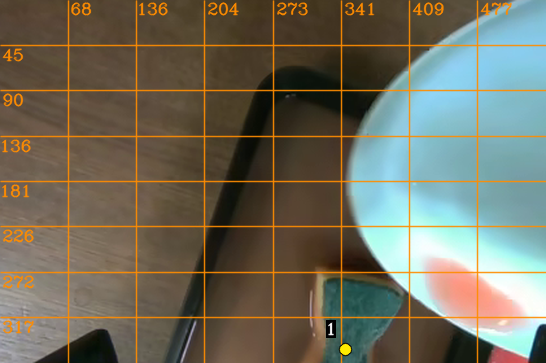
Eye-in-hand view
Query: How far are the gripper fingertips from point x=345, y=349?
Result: 0.173m.
